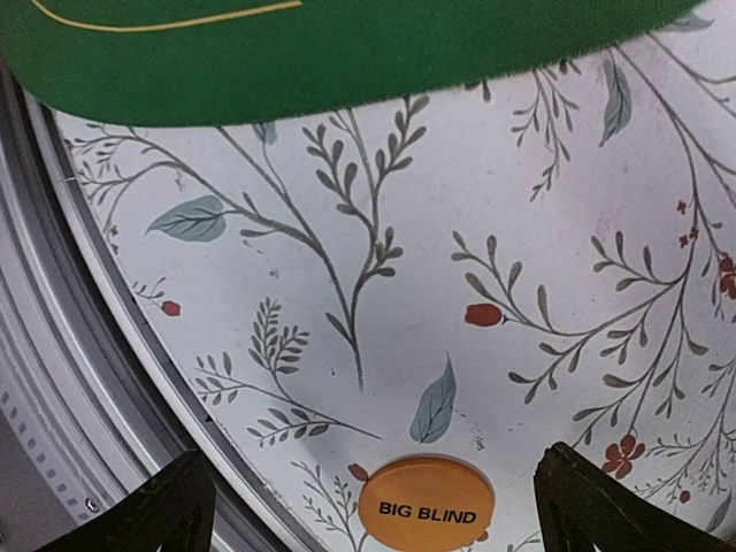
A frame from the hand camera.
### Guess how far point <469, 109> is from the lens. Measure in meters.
0.100 meters, roughly.

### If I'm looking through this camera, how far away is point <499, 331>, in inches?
The camera is 4.3 inches from point <499, 331>.

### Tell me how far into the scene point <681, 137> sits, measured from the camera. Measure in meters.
0.089 meters.

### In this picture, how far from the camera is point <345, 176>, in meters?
The depth is 0.109 meters.

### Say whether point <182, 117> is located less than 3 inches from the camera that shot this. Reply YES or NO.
NO

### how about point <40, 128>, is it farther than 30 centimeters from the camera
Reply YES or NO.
NO

